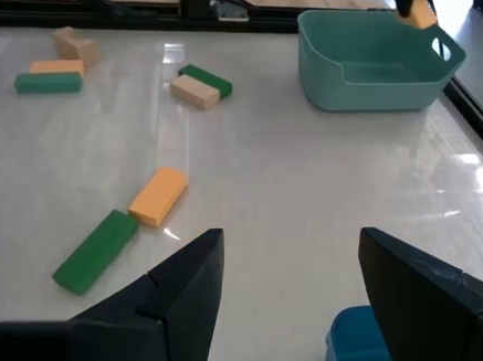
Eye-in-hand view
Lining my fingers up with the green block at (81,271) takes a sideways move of 15.4cm to the left.
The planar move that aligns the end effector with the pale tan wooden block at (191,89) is 10.5cm to the left and 0.9cm up.
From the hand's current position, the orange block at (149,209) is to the left.
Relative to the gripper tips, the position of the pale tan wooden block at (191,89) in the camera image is higher.
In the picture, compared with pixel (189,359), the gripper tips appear higher.
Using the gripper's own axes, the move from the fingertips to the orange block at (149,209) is 11.5cm to the left, 7.7cm down and 19.8cm forward.
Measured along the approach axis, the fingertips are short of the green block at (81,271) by 14.0cm.
